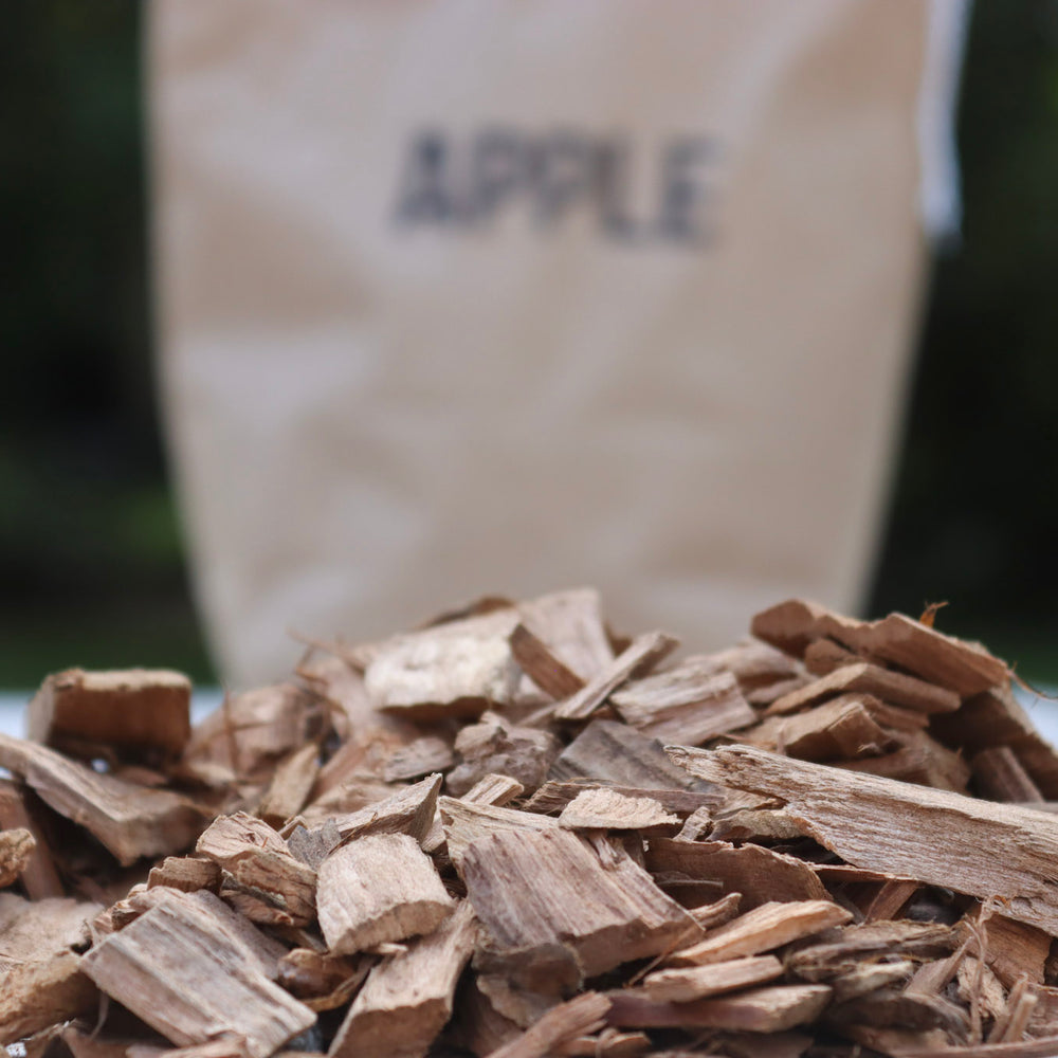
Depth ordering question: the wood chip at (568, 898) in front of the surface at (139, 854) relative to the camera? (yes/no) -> yes
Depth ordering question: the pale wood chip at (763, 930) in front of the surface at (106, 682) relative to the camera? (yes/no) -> yes
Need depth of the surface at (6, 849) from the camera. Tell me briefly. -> 0.236 m, roughly.
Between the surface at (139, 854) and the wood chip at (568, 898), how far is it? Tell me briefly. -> Somewhere around 0.072 m.
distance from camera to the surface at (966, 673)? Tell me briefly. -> Roughly 0.261 m from the viewpoint.
